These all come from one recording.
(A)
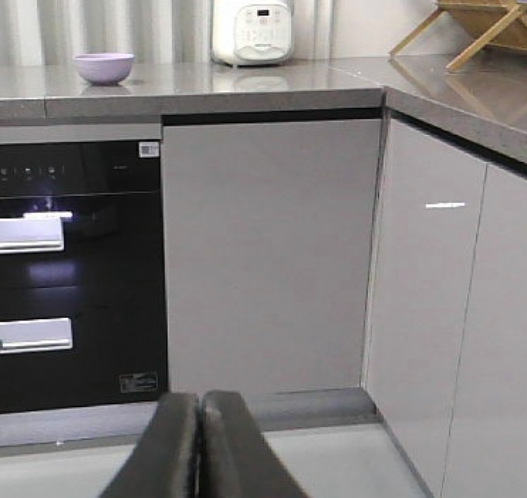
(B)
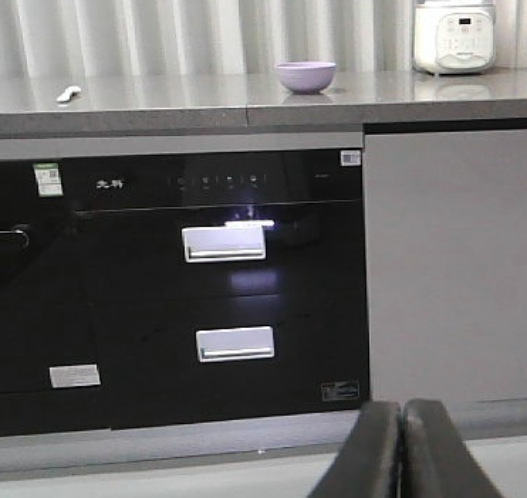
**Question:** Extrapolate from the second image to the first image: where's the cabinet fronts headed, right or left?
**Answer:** left

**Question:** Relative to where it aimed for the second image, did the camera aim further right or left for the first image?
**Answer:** right

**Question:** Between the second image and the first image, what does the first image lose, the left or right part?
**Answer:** left

